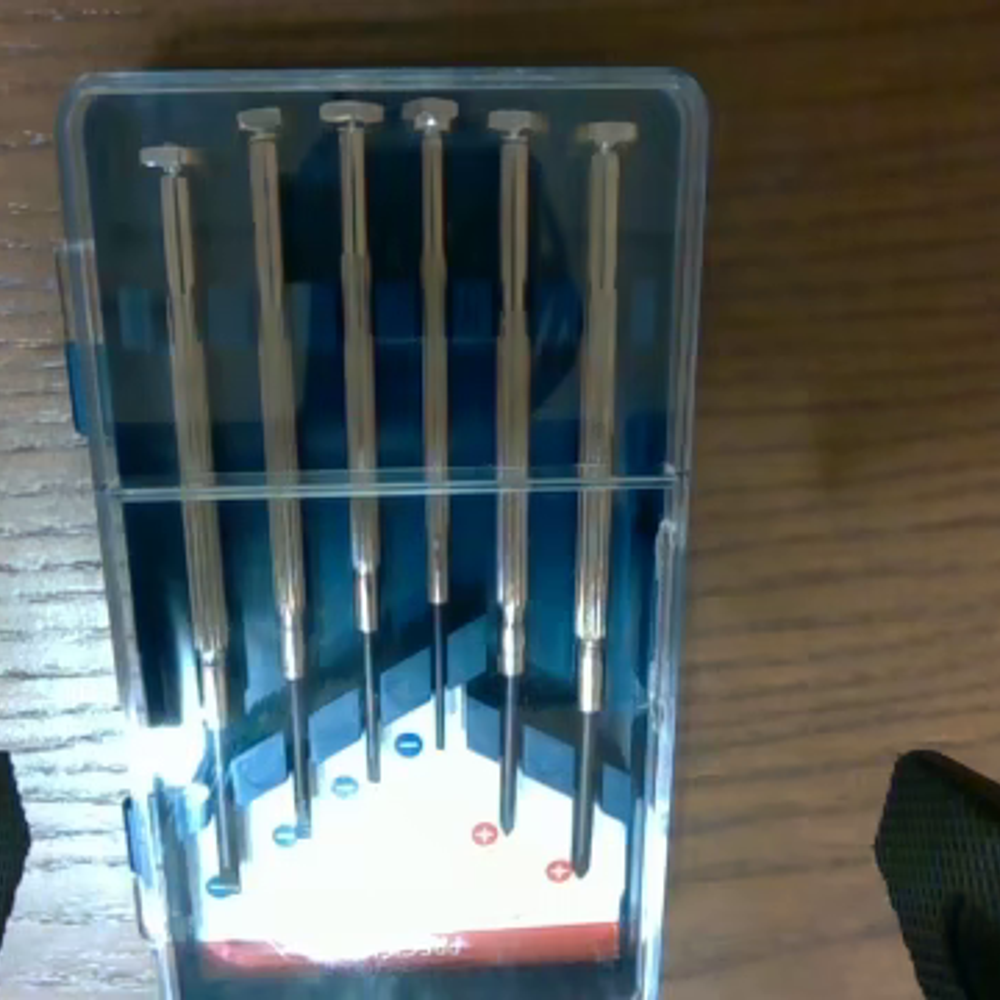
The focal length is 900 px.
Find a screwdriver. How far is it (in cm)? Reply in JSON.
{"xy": [170, 156], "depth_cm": 10.1}
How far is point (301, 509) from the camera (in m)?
0.113
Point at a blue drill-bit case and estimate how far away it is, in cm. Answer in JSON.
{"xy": [406, 901], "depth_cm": 13.3}
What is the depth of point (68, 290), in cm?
10.8
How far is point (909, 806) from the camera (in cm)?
8.9
